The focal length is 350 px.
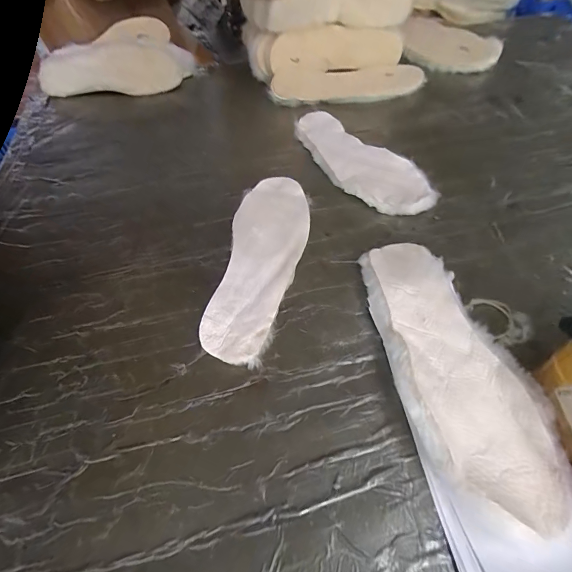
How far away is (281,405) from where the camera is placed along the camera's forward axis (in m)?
0.310

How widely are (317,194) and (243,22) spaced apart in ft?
1.790

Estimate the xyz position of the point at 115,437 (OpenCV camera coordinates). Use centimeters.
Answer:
(-14.4, 12.8, 29.5)

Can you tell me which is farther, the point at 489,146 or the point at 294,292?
the point at 489,146

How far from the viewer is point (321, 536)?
0.250 meters

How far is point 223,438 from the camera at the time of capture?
294mm

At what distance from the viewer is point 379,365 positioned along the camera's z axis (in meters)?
0.330

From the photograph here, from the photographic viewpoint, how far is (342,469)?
27.6 centimetres

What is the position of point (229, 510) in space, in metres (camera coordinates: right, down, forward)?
(-0.043, 0.168, 0.261)

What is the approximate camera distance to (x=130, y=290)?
39.7cm

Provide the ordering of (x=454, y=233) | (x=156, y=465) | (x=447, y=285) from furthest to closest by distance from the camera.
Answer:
(x=454, y=233) > (x=447, y=285) > (x=156, y=465)

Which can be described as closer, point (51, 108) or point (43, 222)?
point (43, 222)

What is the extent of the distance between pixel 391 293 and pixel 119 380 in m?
0.274

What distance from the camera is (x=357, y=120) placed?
614 millimetres

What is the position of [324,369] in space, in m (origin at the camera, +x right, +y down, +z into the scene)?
(0.036, 0.079, 0.330)

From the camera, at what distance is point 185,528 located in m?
0.256

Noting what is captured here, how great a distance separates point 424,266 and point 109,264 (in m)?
0.364

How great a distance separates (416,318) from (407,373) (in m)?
0.066

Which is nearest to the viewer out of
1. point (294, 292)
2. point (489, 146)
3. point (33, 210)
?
point (294, 292)

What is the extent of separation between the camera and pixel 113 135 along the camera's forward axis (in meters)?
0.612

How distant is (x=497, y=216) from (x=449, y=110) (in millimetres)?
287

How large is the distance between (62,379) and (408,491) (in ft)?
1.047

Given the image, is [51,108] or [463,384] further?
[51,108]
